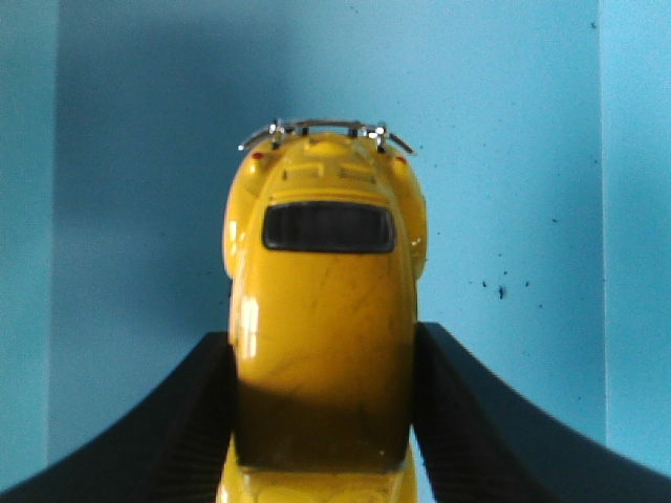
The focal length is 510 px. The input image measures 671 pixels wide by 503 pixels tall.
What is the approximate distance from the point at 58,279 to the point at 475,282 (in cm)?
16.9

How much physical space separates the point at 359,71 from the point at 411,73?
0.021 m

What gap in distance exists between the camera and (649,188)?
0.206 meters

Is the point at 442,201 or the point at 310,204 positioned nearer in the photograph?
the point at 310,204

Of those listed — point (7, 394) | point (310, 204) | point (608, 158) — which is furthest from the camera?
point (608, 158)

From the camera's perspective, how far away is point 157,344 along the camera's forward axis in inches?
8.25

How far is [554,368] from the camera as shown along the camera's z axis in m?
0.208

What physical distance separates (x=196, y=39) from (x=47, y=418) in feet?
0.541

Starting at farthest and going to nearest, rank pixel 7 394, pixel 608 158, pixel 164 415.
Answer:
pixel 608 158 > pixel 7 394 > pixel 164 415

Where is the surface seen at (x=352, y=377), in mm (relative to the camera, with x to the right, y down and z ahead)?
(3, 29, 98)

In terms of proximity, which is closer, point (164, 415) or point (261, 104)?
point (164, 415)

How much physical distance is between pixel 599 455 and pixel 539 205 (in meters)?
0.153

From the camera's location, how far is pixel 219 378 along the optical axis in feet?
0.330

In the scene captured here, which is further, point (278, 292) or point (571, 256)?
point (571, 256)

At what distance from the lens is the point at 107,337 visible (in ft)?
0.687

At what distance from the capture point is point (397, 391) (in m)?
0.101

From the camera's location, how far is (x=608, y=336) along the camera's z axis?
210mm

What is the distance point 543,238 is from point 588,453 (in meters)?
0.150

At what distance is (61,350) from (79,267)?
3.4cm

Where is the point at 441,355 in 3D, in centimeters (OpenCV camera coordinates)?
(2.1, 2.5, 10.0)

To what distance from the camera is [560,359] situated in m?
0.208

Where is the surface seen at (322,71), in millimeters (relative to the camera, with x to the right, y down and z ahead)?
(-6, -64, 211)

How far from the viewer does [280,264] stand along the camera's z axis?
0.101m
